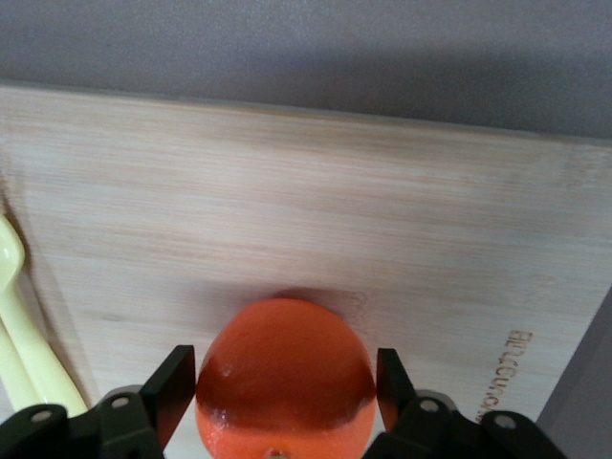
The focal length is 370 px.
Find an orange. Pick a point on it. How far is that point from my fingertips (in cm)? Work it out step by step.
Where the fingertips would meet: pixel (285, 373), depth ~ 16.4 cm
Orange: pixel (285, 387), depth ~ 12.7 cm
Forward = object depth - fingertip depth = 12.7 - 16.4 = -3.7 cm
Right of the fingertips ~ 0.2 cm
Down from the fingertips ~ -0.9 cm
Total distance = sqrt(forward**2 + right**2 + down**2) = sqrt((-3.7)**2 + 0.2**2 + (-0.9)**2) = 3.8 cm
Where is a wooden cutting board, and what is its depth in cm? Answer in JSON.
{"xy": [457, 243], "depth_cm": 15.1}
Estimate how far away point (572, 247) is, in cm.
14.8
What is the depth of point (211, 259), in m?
0.166
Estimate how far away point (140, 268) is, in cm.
17.1
